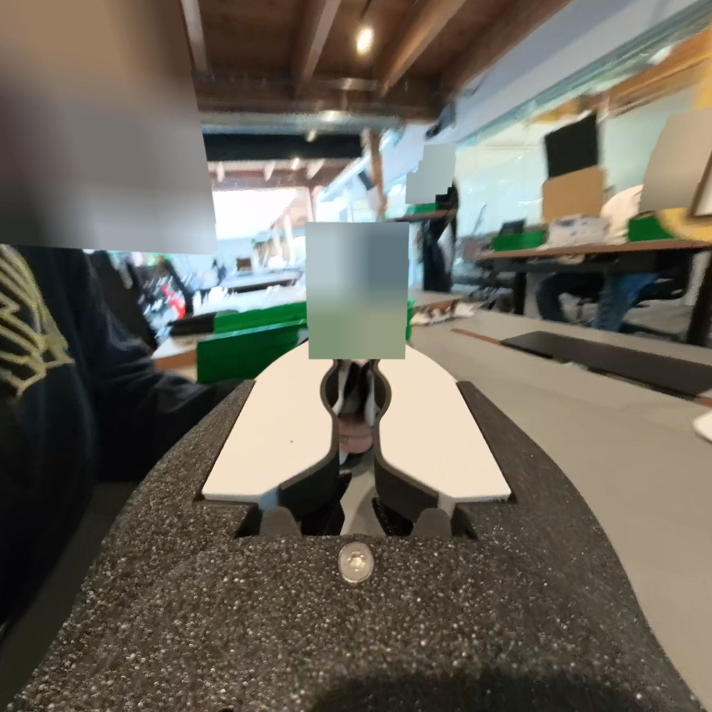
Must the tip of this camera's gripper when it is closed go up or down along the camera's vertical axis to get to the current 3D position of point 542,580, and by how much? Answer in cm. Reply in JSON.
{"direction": "down", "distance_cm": 4.5}

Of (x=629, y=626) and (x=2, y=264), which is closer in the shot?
(x=629, y=626)

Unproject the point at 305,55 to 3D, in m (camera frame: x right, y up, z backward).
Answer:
(-0.590, 3.501, -3.480)

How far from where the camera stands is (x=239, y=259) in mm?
4428

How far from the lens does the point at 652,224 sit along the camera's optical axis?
1344 millimetres

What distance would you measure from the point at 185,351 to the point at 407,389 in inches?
24.02

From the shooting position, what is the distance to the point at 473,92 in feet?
14.85

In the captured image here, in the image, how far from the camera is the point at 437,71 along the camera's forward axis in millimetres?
4530

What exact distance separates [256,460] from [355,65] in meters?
5.68

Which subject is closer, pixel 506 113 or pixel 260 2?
pixel 260 2

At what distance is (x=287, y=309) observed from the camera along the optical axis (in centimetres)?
55.6

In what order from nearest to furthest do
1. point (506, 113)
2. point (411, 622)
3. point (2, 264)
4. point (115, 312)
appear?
point (411, 622) < point (2, 264) < point (115, 312) < point (506, 113)

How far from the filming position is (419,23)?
3.34 m

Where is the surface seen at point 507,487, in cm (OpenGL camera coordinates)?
(3.2, -2.8, -6.4)

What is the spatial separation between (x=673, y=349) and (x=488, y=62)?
5458 mm

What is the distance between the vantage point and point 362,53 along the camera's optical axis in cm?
389.4

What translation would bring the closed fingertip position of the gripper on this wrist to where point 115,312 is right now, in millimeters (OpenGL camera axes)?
(-961, 164, -1049)

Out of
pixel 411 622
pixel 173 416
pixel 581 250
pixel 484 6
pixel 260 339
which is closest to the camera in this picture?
pixel 411 622

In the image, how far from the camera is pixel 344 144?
4.98 m

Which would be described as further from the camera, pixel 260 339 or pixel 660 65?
pixel 660 65

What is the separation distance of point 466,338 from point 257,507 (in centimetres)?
56.6

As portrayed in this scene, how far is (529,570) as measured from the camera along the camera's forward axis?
0.156 feet

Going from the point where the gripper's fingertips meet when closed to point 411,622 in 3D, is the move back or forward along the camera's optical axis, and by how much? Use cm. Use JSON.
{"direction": "back", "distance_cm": 10.1}

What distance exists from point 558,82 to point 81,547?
210.23 inches

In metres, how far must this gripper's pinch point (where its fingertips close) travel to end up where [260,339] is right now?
0.24

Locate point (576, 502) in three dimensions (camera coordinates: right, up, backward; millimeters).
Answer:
(45, -30, -61)

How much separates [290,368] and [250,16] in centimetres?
480.5
